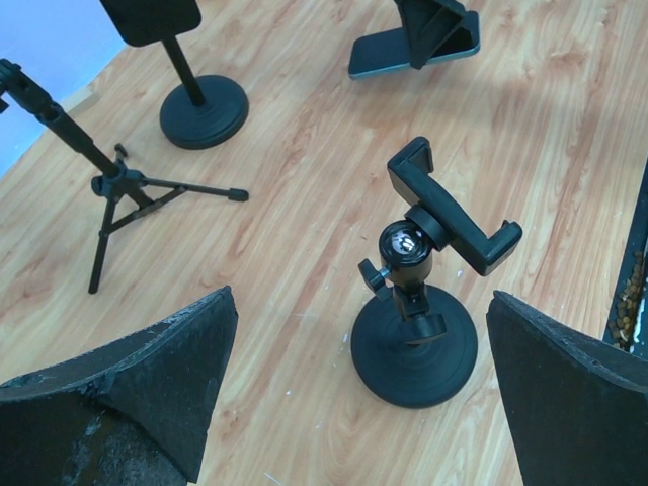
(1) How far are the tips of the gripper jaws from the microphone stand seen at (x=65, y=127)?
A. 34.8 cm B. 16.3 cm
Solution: A.
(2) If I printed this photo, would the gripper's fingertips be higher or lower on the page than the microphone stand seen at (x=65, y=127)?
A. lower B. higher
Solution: A.
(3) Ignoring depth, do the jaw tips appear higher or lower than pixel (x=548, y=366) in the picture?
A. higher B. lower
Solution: A.
